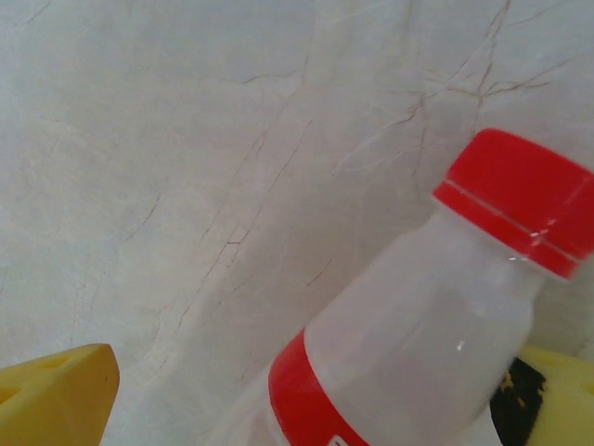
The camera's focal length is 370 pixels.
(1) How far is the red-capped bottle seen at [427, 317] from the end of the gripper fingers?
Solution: 35 millimeters from the fingertips.
